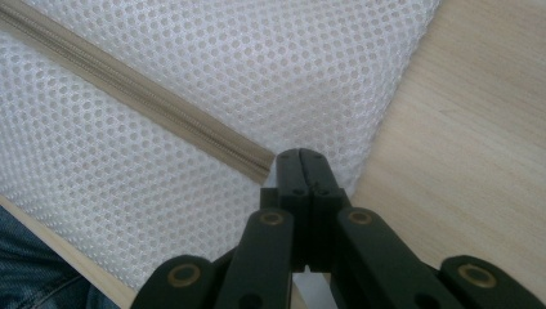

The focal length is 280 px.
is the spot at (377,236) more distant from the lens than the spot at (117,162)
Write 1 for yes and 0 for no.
0
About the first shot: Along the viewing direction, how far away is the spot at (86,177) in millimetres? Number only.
131
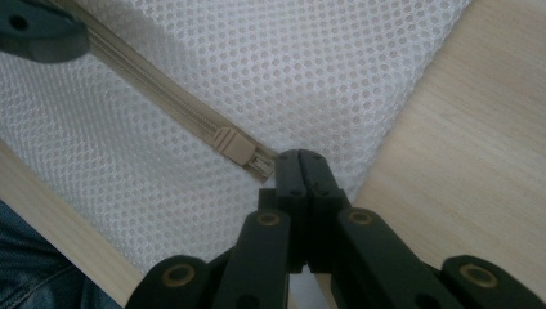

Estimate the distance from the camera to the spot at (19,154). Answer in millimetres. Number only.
137
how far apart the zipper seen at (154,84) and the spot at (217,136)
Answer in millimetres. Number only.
38
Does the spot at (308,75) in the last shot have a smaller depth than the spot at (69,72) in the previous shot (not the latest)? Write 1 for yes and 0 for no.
1
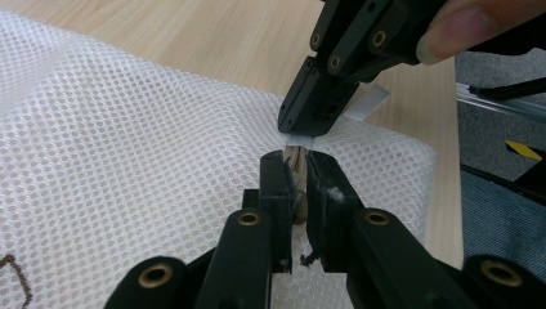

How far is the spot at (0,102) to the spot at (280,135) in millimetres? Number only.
147
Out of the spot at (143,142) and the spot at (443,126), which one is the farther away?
spot at (443,126)
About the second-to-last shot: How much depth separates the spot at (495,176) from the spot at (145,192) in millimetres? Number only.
22
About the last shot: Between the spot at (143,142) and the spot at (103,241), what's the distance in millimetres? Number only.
50
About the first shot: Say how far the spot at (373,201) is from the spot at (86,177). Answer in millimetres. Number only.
131
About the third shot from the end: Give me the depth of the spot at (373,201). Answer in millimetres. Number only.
116
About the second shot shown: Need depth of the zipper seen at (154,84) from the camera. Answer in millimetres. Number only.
125
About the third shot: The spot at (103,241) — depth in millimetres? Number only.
119
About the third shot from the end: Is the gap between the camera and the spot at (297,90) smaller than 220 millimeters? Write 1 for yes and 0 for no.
1
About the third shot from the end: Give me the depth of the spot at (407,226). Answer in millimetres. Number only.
112
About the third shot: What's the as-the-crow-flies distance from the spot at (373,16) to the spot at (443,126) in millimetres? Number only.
109
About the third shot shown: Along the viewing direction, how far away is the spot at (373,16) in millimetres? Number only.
92
